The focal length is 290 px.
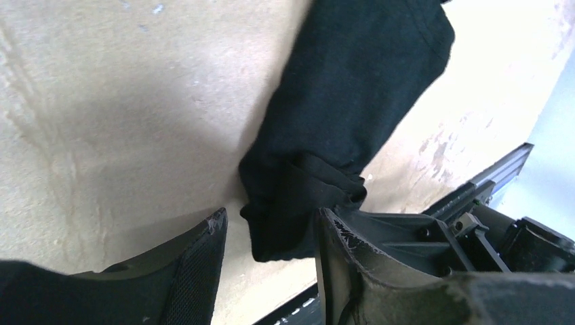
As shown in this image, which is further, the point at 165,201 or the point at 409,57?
the point at 409,57

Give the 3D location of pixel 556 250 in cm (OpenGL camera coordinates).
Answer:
(31.6, -10.1, -34.5)

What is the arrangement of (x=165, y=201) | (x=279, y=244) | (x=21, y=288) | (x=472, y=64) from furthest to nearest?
(x=472, y=64) > (x=279, y=244) > (x=165, y=201) > (x=21, y=288)

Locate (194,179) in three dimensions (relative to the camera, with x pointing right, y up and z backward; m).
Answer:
(-0.045, -0.006, -0.134)

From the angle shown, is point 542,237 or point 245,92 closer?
point 245,92

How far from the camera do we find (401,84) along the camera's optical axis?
0.594ft

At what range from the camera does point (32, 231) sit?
101 mm

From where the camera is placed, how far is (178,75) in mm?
110

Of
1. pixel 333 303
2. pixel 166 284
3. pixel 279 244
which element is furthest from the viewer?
pixel 279 244

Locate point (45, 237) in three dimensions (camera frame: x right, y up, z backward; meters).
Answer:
(-0.090, -0.026, -0.105)

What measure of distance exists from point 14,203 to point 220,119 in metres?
0.076

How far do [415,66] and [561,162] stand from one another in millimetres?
605

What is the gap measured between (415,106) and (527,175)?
0.573 metres

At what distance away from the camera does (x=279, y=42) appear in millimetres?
131

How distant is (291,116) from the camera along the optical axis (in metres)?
0.146

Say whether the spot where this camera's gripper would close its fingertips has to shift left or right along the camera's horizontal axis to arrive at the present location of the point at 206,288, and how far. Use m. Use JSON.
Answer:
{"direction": "left", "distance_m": 0.022}

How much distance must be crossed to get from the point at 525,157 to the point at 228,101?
710mm

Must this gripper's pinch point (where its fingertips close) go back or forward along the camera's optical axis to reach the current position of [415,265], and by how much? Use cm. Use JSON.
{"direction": "forward", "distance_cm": 3.3}

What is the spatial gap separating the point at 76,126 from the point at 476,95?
34.7cm

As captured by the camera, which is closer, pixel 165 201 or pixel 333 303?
pixel 333 303

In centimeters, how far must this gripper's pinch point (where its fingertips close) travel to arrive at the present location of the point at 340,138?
5.9

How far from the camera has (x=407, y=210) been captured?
1.069 feet

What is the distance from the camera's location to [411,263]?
0.180 metres

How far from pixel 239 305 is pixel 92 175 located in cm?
13.9

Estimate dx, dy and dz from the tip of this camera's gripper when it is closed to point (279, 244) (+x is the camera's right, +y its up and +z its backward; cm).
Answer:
(0.1, -1.9, -1.3)

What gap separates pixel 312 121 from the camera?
0.153 m

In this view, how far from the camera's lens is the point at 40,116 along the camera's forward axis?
0.293 feet
